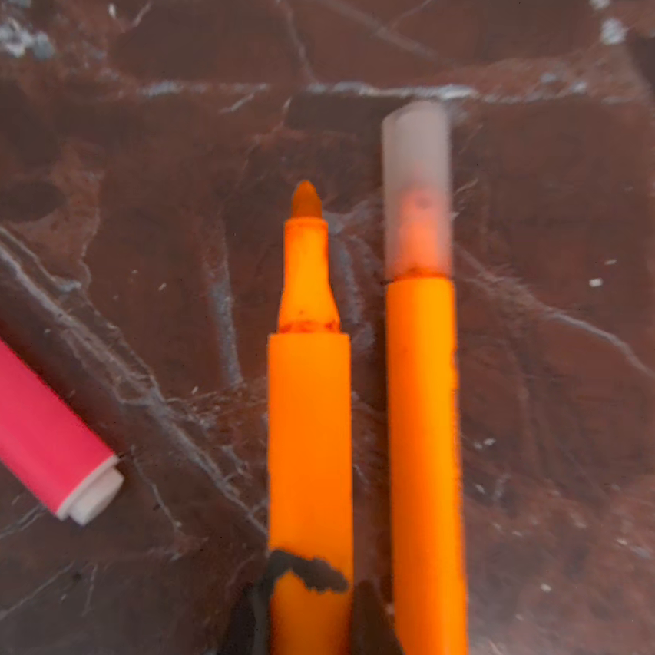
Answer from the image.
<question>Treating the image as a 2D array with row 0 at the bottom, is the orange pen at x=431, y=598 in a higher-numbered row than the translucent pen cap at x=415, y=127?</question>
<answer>no</answer>
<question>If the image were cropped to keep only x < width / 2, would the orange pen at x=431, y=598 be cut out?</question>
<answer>yes</answer>
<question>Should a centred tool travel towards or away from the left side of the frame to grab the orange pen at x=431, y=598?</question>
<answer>away from</answer>
